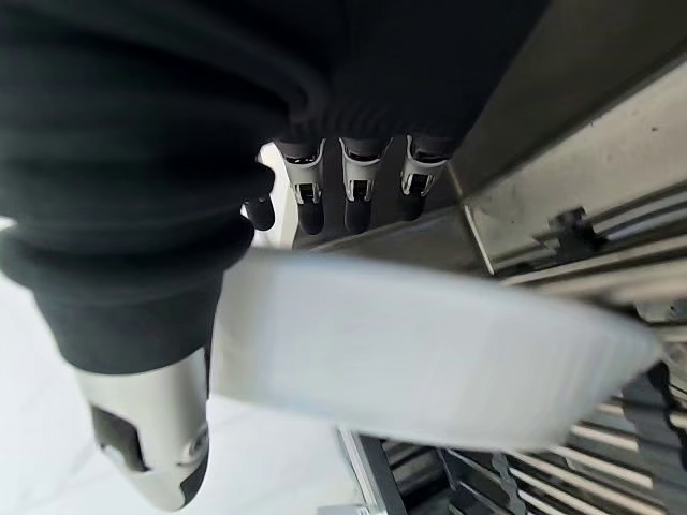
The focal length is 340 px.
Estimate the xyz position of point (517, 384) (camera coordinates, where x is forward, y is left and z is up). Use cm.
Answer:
(10.8, -6.0, -3.5)

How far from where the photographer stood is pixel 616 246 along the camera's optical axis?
0.14 metres

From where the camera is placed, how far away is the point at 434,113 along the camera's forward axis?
8.0cm

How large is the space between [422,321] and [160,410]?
2.91 inches

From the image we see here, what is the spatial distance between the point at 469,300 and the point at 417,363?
25mm

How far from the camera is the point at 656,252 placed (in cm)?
12.5

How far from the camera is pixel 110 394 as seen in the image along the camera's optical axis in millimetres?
72

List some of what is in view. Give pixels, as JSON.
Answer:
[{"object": "plate", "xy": [429, 355]}]

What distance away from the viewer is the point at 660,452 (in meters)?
0.15

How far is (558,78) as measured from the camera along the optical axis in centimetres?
13.6

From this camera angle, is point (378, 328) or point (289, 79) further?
point (378, 328)

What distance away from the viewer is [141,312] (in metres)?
0.06

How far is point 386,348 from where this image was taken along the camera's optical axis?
0.11 metres

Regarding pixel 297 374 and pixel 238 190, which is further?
pixel 297 374

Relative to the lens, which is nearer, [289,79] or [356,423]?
[289,79]

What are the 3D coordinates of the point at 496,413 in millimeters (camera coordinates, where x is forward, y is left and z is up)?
(111, -55, -45)

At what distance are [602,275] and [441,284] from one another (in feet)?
0.26

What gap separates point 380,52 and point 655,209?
0.511 feet
